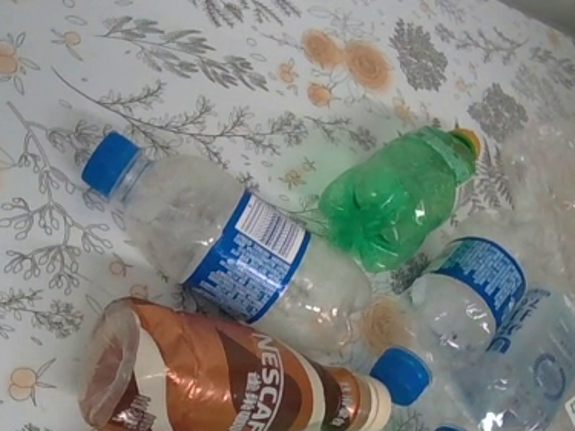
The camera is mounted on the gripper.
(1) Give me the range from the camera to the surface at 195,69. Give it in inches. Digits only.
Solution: 14.7
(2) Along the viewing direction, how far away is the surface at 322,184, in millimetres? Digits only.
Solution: 396
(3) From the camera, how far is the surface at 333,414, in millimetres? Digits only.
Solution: 303
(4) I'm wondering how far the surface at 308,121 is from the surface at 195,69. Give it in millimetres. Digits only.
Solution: 83
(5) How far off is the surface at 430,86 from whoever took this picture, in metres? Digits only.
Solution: 0.488
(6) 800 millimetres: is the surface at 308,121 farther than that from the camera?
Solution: nope
